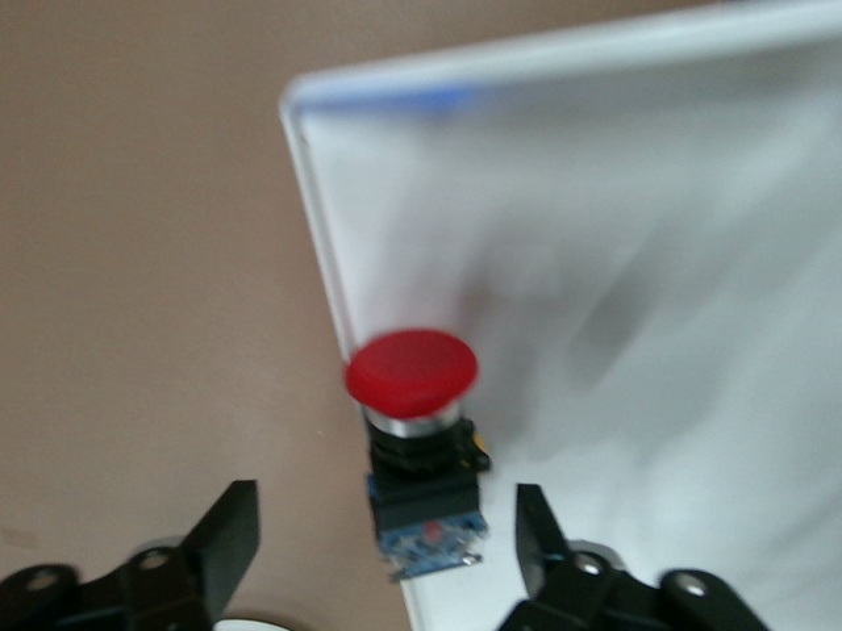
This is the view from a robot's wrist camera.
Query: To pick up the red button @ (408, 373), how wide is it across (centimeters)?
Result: 6.4 cm
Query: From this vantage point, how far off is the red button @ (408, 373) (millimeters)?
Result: 240 mm
